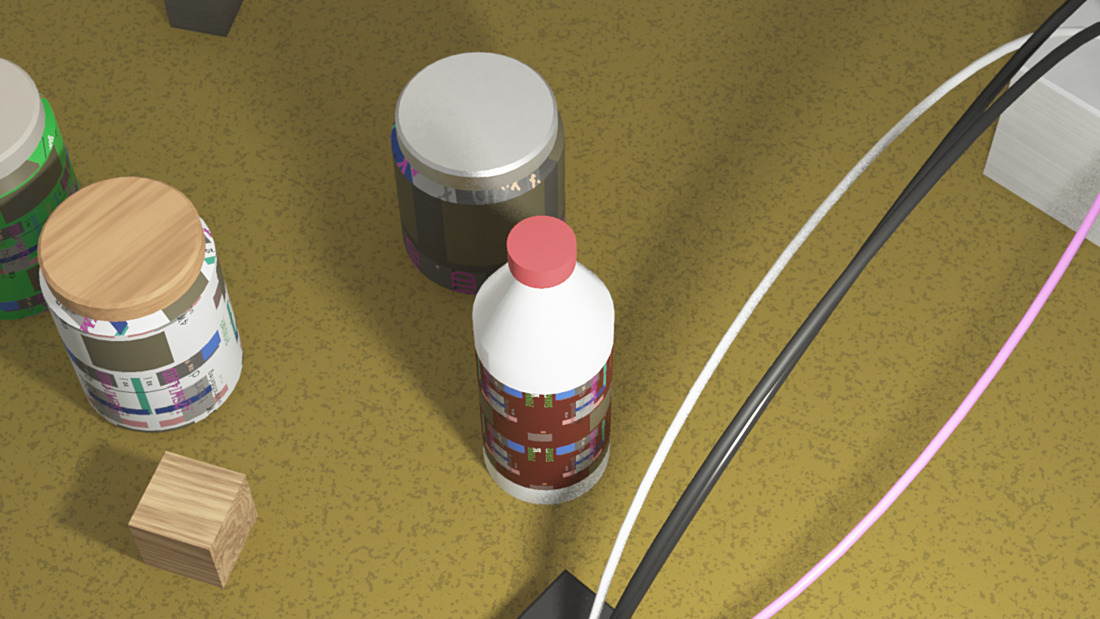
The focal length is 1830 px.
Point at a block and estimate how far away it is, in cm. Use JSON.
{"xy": [193, 519], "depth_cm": 87.5}
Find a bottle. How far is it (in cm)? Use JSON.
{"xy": [544, 367], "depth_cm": 82.0}
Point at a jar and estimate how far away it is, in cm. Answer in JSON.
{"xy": [141, 303], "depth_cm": 85.7}
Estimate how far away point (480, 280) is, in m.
0.978
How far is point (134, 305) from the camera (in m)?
0.856
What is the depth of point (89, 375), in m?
0.910
